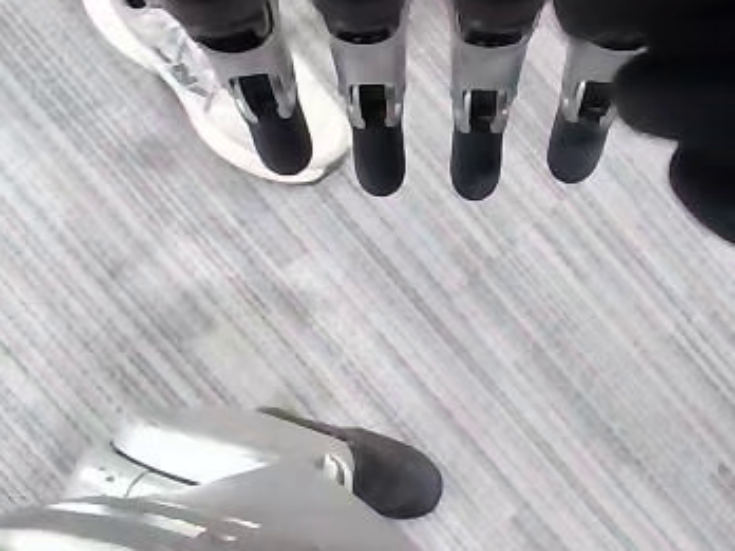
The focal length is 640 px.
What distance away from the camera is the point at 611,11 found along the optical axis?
6.4 centimetres

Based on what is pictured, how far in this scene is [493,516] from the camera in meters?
0.561

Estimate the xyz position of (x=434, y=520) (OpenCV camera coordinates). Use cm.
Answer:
(6.0, 22.2, 55.8)

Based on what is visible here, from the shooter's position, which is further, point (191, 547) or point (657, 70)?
point (191, 547)

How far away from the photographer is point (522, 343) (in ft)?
1.961

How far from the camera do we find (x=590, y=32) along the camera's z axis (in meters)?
0.071

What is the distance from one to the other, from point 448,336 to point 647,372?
20.2 cm

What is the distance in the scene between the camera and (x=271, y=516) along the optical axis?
0.654 feet

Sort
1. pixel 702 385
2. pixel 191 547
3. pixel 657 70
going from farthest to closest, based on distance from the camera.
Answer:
1. pixel 702 385
2. pixel 191 547
3. pixel 657 70

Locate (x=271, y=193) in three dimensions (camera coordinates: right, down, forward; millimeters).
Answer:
(-85, -74, 613)

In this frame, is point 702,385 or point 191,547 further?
point 702,385

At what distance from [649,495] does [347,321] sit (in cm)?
33.3

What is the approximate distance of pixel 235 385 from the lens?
57.6 cm

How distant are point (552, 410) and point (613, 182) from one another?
240 mm

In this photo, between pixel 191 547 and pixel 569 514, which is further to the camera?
pixel 569 514

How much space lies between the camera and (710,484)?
0.572 m

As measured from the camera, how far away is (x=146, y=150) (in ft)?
2.013

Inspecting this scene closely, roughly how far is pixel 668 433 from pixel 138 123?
57.3cm

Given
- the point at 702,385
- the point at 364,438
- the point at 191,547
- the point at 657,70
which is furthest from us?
the point at 702,385

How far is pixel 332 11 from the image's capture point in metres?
0.124

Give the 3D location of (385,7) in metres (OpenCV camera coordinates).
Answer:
(0.004, -0.050, 0.125)

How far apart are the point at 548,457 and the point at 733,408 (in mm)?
200

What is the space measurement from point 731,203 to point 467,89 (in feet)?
0.339
